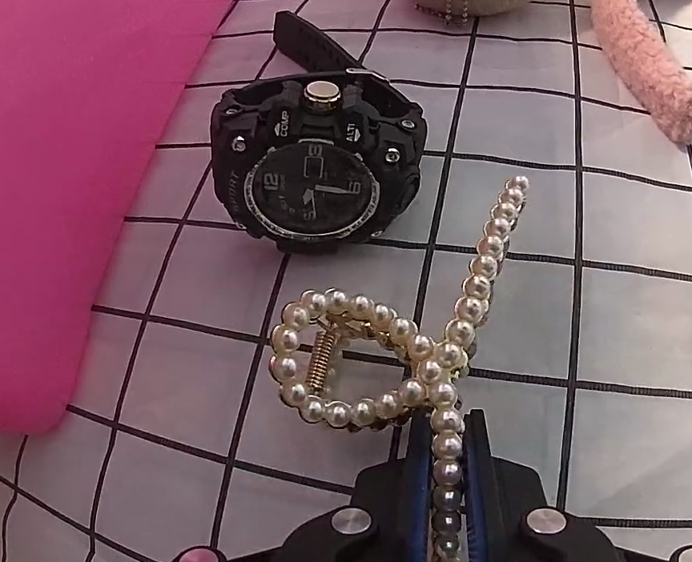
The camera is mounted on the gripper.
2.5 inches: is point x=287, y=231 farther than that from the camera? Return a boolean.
True
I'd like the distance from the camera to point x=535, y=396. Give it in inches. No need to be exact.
Point x=535, y=396 has a depth from the camera of 5 inches.
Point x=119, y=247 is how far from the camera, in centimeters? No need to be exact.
Point x=119, y=247 sits 19 centimeters from the camera.
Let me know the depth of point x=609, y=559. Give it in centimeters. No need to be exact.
Point x=609, y=559 has a depth from the camera of 6 centimeters.
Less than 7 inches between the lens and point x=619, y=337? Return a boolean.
True
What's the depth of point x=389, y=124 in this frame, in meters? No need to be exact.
Measured from the camera, point x=389, y=124 is 0.14 meters away.
